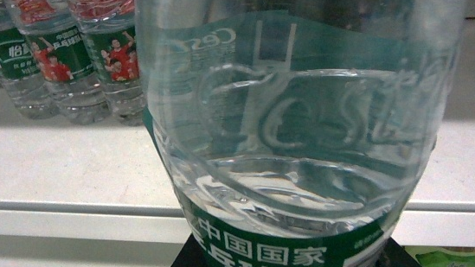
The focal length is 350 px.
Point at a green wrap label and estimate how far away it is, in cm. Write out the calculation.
Pixel: (60, 53)
Edge pixels: (52, 33), (71, 80)
Span in pixels = √((71 − 52)² + (80 − 33)²) = 51 px
Real span ≈ 4.8 cm
Depth = focal length × real span / span in pixels = 350 × 4.8 / 51 = 32.9 cm
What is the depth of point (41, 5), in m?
0.308
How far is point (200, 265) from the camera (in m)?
0.070
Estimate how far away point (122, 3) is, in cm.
30.4
